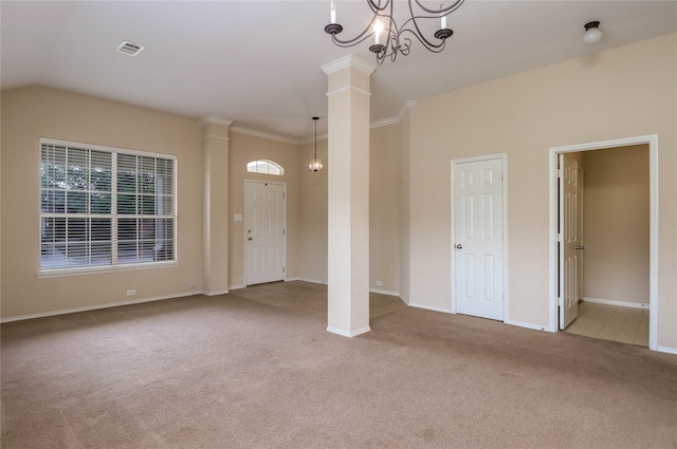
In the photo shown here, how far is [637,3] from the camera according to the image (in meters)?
2.91

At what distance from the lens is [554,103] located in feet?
13.3

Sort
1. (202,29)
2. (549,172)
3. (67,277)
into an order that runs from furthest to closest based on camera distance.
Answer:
(67,277) → (549,172) → (202,29)

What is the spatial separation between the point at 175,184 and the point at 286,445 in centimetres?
505

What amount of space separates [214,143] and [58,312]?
340cm

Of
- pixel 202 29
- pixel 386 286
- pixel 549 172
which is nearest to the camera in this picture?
pixel 202 29

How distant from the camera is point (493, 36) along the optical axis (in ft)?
11.2

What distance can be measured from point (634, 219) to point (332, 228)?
183 inches

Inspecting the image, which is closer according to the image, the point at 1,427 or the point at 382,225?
the point at 1,427

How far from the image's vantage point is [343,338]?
151 inches

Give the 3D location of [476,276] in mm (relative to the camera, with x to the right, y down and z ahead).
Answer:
(1833, 688, 4680)

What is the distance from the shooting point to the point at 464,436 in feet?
6.97

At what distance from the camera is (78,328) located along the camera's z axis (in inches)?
166

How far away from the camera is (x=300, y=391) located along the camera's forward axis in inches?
105

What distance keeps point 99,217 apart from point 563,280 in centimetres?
626

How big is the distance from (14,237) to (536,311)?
6.52 m

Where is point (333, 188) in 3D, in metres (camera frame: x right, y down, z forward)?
(-0.05, -0.41, 4.02)

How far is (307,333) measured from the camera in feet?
13.2

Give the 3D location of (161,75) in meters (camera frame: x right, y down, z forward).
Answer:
(-2.18, -1.84, 4.34)

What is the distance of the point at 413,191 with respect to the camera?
17.3ft

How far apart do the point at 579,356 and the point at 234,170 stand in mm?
5936

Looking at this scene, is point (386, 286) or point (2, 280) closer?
point (2, 280)

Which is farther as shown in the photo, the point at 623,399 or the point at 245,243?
the point at 245,243
